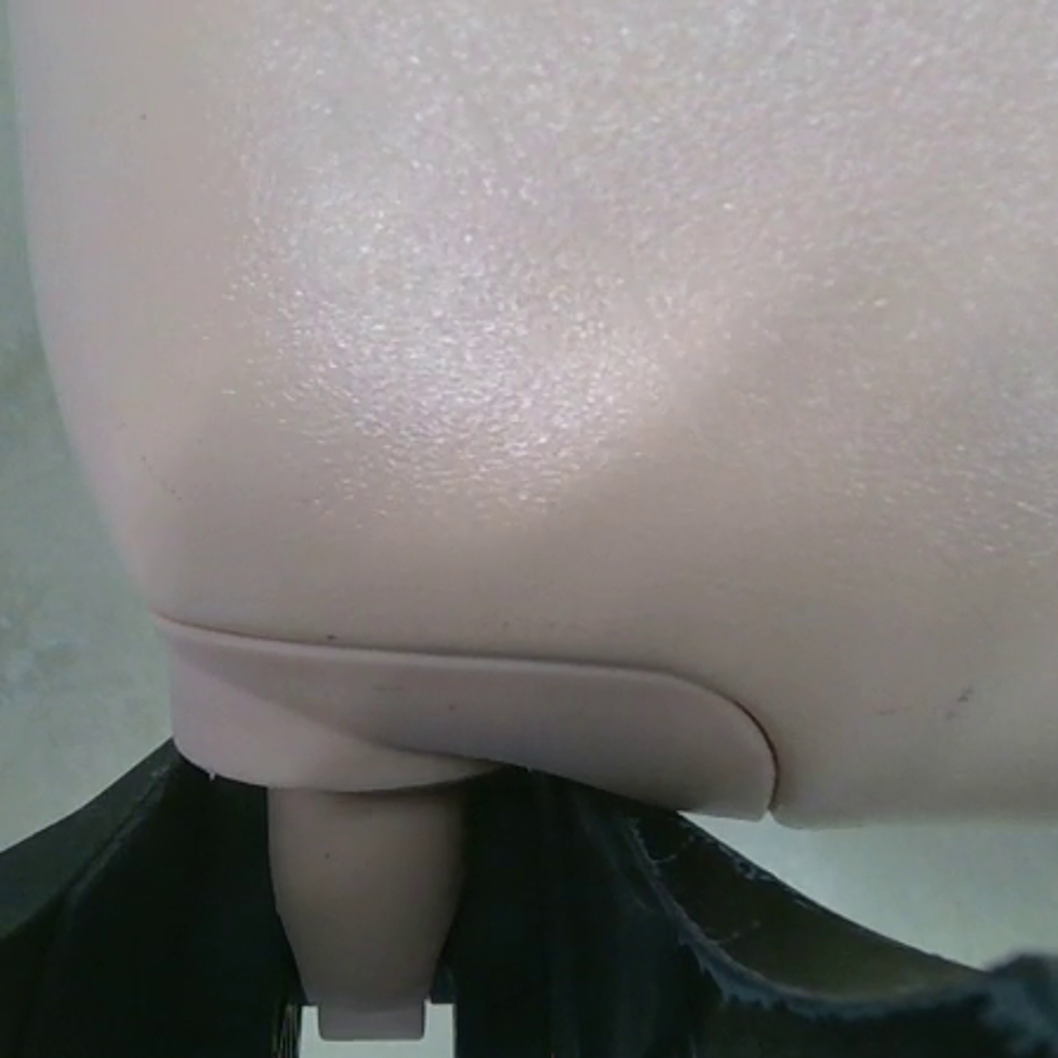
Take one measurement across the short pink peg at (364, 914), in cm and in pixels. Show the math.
Physical size ≈ 2.0 cm
Edge pixels: (281, 914), (451, 914)
Size in the image = 451 − 281 = 170 px
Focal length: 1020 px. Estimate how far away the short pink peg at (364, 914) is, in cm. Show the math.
Depth = focal length × physical size / size in the image = 1020 × 2.0 / 170 = 12.0 cm
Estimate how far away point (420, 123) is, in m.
0.09
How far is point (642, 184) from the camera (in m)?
0.09
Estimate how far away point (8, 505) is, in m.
0.35
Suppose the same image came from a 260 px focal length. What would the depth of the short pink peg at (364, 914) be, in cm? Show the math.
Depth = focal length × physical size / size in the image = 260 × 2.0 / 170 = 3.1 cm
